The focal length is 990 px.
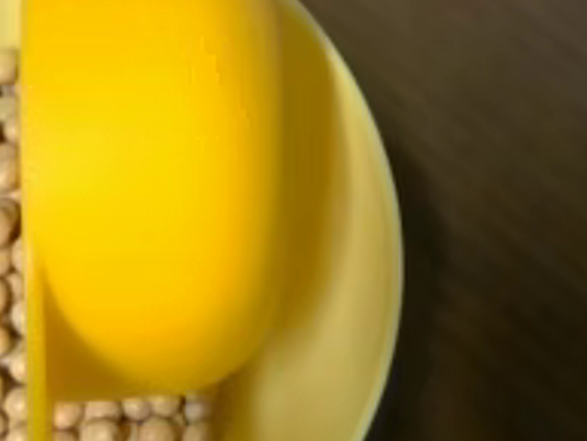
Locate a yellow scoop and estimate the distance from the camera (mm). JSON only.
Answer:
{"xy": [150, 156], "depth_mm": 106}

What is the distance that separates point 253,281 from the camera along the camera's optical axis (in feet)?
0.375

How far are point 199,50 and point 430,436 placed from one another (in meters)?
0.140

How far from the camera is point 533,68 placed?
0.887ft

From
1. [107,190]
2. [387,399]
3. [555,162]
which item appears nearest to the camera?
[107,190]

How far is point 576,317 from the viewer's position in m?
0.248

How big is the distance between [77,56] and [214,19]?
0.016 m

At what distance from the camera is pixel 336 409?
13.9cm

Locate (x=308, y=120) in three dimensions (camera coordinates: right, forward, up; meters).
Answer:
(0.001, 0.149, 0.014)

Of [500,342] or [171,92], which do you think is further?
[500,342]

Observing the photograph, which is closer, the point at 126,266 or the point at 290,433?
the point at 126,266

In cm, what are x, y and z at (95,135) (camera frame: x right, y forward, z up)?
(-2.1, 10.5, 0.9)

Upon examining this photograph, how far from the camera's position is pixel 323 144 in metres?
0.149

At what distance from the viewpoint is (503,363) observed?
0.238 meters

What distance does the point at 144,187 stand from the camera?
10.6 cm

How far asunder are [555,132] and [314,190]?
130 mm

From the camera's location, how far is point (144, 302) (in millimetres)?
109

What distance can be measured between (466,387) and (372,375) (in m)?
0.103
